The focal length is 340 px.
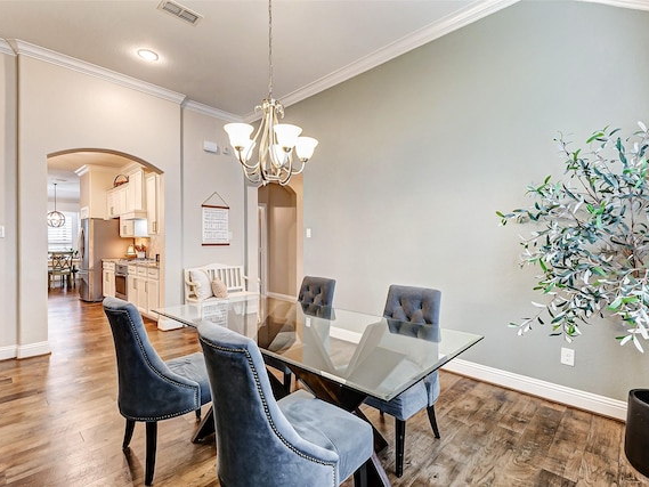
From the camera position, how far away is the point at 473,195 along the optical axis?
9.71 ft

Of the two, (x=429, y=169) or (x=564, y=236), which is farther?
(x=429, y=169)

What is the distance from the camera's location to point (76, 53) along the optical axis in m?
3.47

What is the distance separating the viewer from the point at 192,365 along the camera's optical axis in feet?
6.58

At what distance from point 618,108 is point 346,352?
2.47 meters

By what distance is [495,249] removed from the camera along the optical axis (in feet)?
9.29

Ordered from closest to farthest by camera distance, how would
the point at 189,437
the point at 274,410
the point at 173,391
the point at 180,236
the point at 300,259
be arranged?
the point at 274,410
the point at 173,391
the point at 189,437
the point at 180,236
the point at 300,259

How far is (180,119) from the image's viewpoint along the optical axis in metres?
4.64

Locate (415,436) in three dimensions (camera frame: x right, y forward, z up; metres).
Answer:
(0.57, 2.12, -1.20)

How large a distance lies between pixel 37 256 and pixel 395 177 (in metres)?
3.80

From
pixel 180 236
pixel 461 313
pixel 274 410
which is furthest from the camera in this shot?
pixel 180 236

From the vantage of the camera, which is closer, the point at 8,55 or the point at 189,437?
the point at 189,437

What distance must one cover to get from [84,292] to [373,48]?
22.1ft

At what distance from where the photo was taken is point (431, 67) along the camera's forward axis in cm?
323

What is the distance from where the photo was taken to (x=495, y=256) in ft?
9.29

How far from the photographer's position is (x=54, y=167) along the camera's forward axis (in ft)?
23.1

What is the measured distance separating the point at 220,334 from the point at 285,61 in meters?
3.38

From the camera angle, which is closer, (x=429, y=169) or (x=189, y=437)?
(x=189, y=437)

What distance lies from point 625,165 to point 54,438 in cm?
365

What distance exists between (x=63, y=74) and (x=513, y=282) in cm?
488

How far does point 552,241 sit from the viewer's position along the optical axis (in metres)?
2.03

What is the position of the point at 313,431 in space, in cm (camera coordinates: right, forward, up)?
(-4, 133, -74)

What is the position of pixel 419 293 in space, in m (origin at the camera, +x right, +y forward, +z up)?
(0.67, 2.41, -0.36)
